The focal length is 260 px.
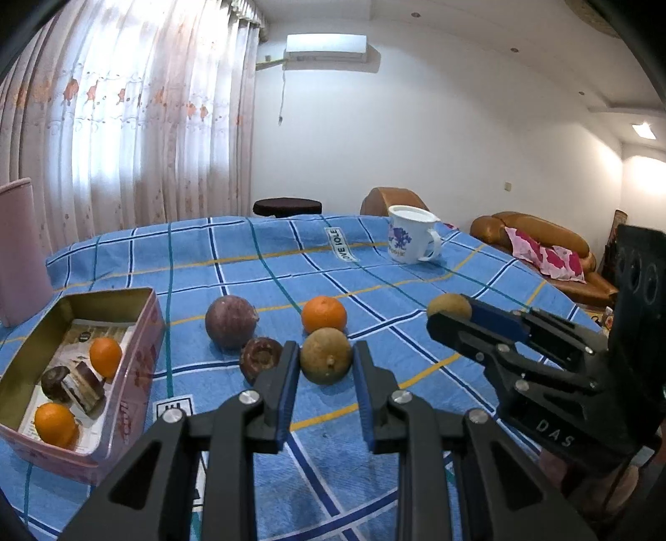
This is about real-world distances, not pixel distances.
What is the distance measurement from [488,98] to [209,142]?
2.90 m

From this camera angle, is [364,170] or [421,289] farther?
[364,170]

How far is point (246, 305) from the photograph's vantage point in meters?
0.23

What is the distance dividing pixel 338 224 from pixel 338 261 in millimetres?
98

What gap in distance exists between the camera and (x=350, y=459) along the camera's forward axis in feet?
0.43

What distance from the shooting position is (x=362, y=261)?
47.6cm

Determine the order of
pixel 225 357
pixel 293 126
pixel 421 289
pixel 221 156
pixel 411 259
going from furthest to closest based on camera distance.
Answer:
pixel 293 126, pixel 221 156, pixel 411 259, pixel 421 289, pixel 225 357

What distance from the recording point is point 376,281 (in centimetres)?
38.9

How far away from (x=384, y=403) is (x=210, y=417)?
0.192 ft

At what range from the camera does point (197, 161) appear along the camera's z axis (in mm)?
1533

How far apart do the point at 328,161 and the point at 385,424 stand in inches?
103.35

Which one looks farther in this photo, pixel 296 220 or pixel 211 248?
pixel 296 220

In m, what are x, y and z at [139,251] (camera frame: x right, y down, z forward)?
(-0.337, -0.038, 0.352)

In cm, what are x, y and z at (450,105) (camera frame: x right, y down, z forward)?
(125.0, -176.9, 208.8)

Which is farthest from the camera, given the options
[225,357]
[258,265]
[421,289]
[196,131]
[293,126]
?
[293,126]

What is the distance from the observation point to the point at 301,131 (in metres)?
2.32

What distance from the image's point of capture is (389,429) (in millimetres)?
66

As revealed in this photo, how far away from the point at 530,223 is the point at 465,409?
293.0cm

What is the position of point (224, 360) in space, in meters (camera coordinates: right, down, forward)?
(-0.098, 0.080, 0.206)

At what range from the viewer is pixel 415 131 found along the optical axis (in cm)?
224.5

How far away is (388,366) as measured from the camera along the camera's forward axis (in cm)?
22.2

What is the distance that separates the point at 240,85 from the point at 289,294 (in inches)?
94.10

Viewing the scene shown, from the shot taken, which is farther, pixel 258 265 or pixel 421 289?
pixel 258 265
